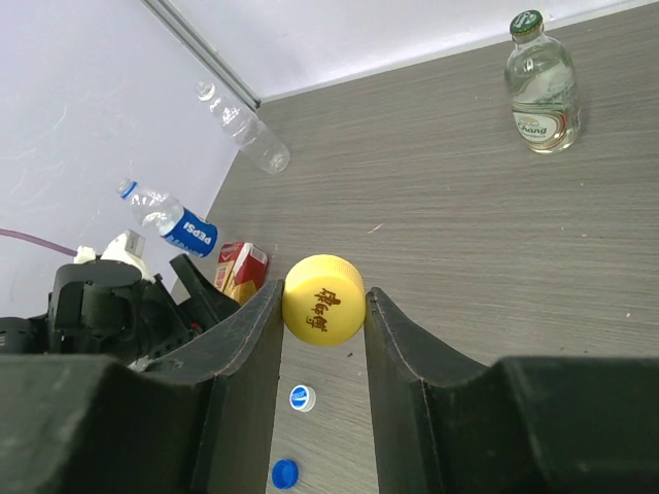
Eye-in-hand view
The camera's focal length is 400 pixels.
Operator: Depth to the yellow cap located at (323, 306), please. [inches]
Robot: 5.2 inches.
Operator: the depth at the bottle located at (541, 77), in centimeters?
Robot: 39.5 centimeters.
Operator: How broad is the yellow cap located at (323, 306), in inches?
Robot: 1.1 inches.
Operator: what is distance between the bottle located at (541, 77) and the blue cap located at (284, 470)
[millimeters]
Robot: 508 millimeters.
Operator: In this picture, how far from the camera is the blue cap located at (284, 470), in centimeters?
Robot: 46.7 centimeters.
